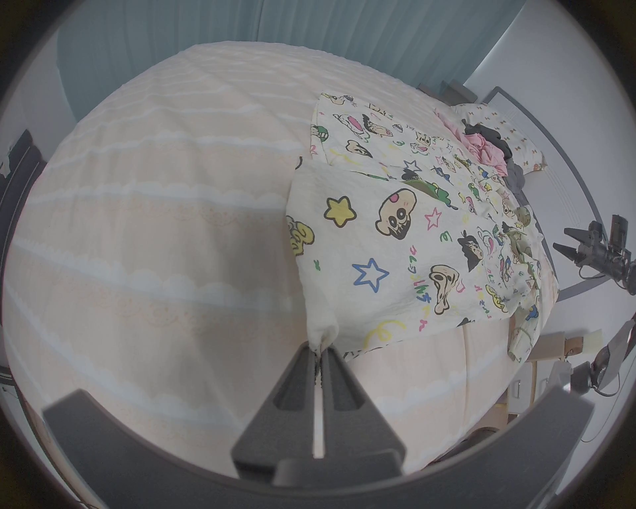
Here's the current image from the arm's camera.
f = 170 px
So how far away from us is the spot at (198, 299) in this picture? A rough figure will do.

93 mm

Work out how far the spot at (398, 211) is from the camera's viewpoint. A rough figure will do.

129 mm

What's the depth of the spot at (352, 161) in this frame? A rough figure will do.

172 mm

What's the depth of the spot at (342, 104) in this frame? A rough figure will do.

240 mm

